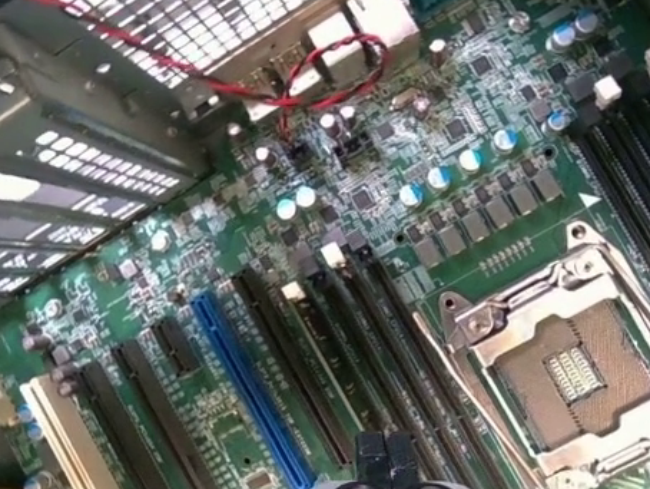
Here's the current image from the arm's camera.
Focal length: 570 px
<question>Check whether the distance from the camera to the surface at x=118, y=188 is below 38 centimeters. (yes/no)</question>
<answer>yes</answer>
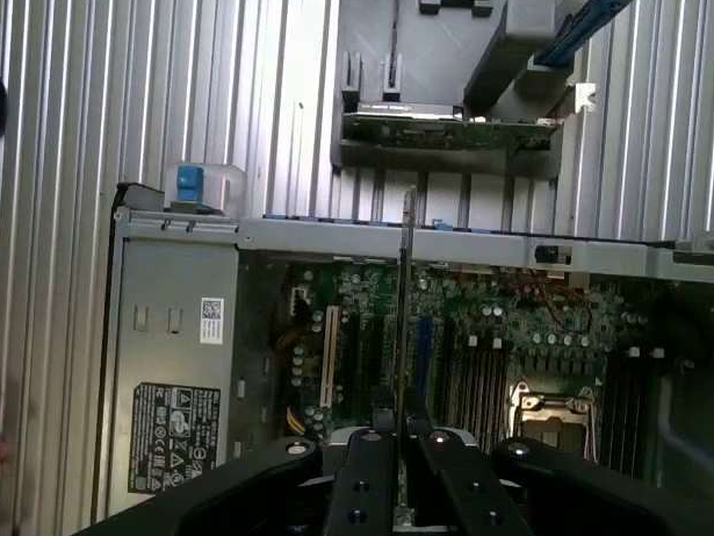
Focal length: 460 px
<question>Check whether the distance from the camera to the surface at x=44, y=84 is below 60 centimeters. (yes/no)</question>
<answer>yes</answer>
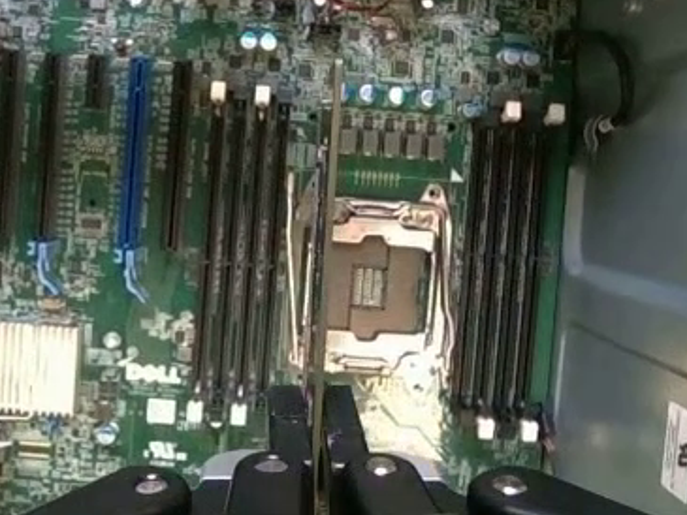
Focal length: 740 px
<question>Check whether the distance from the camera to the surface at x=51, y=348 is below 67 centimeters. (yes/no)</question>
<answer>yes</answer>
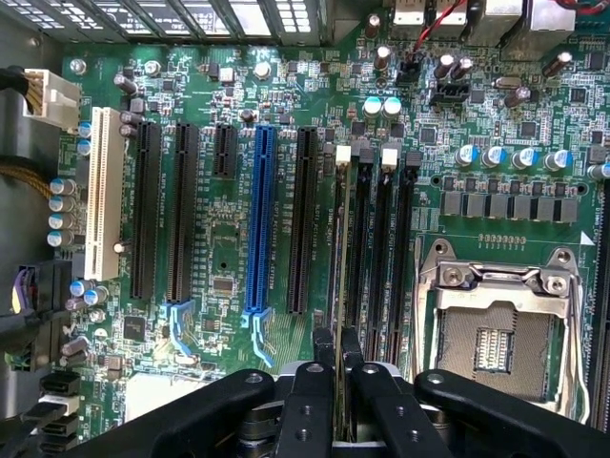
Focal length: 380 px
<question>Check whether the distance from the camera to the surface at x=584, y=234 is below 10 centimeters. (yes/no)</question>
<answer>no</answer>
